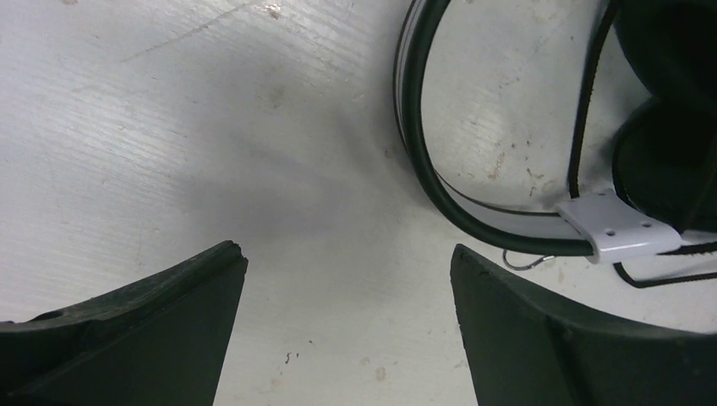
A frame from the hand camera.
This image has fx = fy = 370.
Were the photo printed and hung upside down on a wall, which of the black ear cup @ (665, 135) or the headset would be seen nearer the floor?
Answer: the black ear cup
The black ear cup lands on which side, right or left, if the image is flipped top-to-bottom?
Answer: right
If the photo were rotated 360 degrees, which side would the headset end up on, left or right?
Answer: right
Ranking the objects by how close they appear to the image's bottom edge, closest first, does the black ear cup rank above the headset?
Answer: no
Is the black ear cup inside a full-height crop that spans from the image's left edge to the gripper?
Answer: no
